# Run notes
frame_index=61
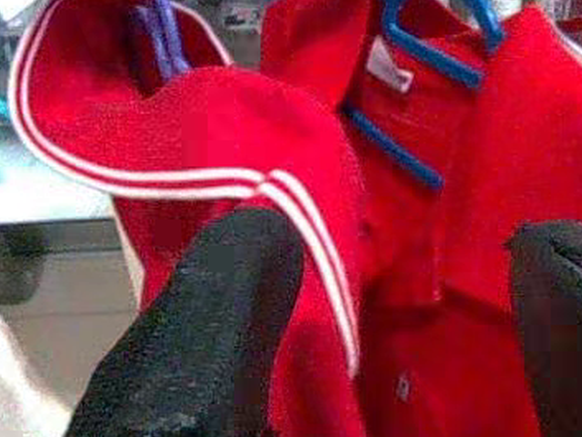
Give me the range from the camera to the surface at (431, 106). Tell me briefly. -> 278mm.
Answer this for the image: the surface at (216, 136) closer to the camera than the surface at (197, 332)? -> no
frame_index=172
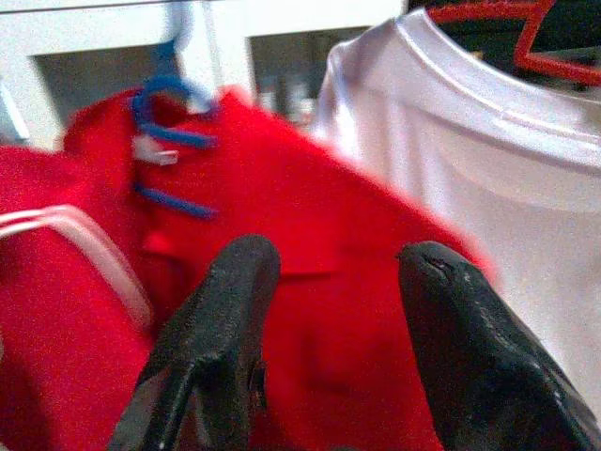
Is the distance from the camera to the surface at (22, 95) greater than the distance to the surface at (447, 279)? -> yes
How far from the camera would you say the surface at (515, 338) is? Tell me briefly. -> 61mm from the camera.
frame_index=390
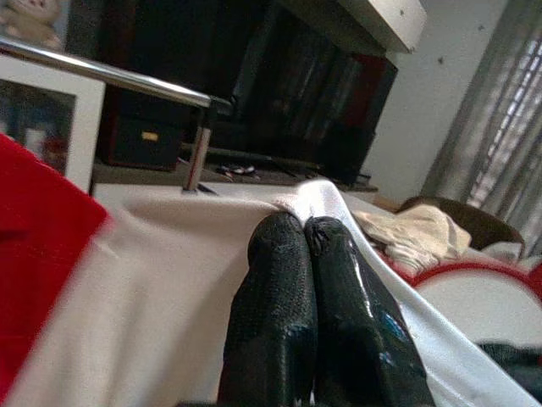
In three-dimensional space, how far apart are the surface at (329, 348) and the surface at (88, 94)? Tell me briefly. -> ~976mm
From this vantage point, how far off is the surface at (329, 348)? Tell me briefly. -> About 61mm from the camera.
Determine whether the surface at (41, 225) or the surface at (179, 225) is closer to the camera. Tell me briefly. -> The surface at (179, 225), it seems.
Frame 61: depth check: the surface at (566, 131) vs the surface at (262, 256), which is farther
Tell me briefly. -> The surface at (566, 131) lies farther out.
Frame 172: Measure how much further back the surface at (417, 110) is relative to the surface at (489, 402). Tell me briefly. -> About 205mm further away.
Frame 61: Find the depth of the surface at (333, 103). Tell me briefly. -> The depth is 293mm.
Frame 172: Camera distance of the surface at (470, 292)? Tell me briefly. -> I'd say 70mm.
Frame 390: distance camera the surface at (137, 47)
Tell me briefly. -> It's roughly 945mm from the lens.
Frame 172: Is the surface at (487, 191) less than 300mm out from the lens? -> yes
